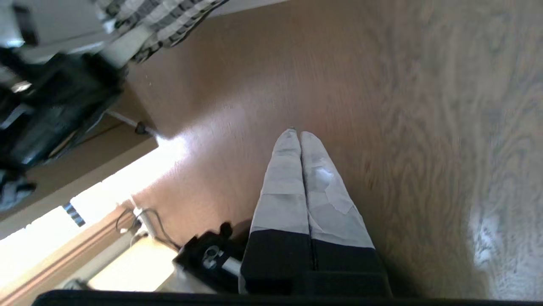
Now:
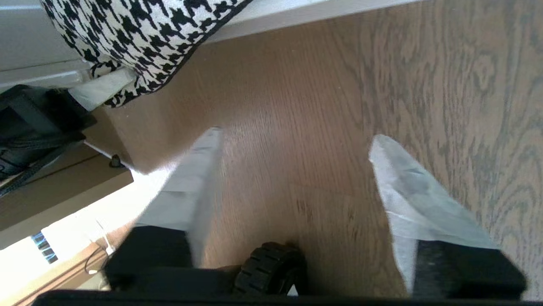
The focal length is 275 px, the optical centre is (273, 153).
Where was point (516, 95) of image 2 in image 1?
[524, 52]
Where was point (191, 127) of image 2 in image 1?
[215, 92]
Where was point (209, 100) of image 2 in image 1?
[233, 65]
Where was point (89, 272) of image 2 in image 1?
[120, 231]
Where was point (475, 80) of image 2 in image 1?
[487, 40]
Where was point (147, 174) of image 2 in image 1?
[172, 139]
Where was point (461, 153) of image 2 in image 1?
[471, 107]
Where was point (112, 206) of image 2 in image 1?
[137, 171]
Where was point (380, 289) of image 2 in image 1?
[392, 231]
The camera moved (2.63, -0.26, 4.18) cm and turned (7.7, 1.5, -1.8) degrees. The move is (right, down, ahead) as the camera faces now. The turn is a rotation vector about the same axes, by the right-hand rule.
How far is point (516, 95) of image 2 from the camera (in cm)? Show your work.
In image 1: (524, 52)
Lens distortion: small
Without the rotation = (524, 52) rotated by (-7.7, -1.5, 1.8) degrees = (505, 101)
Shift in x = 505 - 516 = -11 px
Pixels from centre = 505 - 273 = 232 px
Depth = (focal length * move right - pixels from centre * move ahead) / shift = (275 * 2.63 - 232 * 4.18) / (-11) = (723.25 - 969.76) / (-11) = -246.51 / (-11) = 22.4 cm
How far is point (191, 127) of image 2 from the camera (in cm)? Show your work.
In image 1: (215, 92)
Lens distortion: small
Without the rotation = (215, 92) rotated by (-7.7, -1.5, 1.8) degrees = (210, 128)
Shift in x = 210 - 191 = 19 px
Pixels from centre = 210 - 273 = -63 px
Depth = (focal length * move right - pixels from centre * move ahead) / shift = (275 * 2.63 - (-63) * 4.18) / 19 = (723.25 - (-263.34)) / 19 = 986.59 / 19 = 51.9 cm
